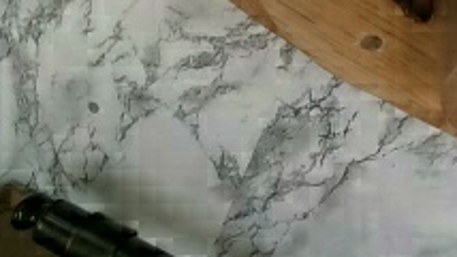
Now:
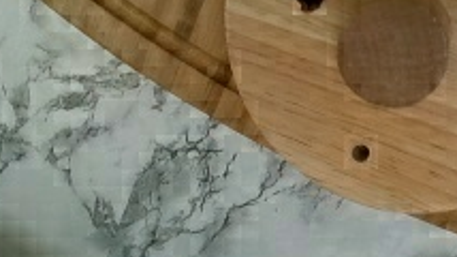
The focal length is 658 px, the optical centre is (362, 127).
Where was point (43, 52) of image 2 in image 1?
[175, 13]
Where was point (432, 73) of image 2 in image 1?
moved
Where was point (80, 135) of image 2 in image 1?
[208, 93]
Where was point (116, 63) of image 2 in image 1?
[246, 25]
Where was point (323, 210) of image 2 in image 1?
[439, 167]
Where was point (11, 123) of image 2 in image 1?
[141, 80]
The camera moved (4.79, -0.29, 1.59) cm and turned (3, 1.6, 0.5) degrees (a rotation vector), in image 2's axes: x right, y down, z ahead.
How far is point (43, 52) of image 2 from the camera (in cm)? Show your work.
Match in image 1: (175, 13)
Lens distortion: small
With the camera's turn undone = (175, 13) rotated by (-3, -1.6, -0.5) degrees = (156, 49)
Parallax in x = 156 - 43 = 113 px
Pixels from centre = 156 - 362 = -206 px
Depth = (focal length * move right - pixels from centre * move ahead) / parallax = (658 * 4.79 - (-206) * 1.59) / 113 = (3151.82 - (-327.54)) / 113 = 3479.36 / 113 = 30.8 cm
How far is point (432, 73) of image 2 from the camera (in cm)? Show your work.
Match in image 1: it moved, so can't triangulate
Estimated depth ≈ 18.0 cm
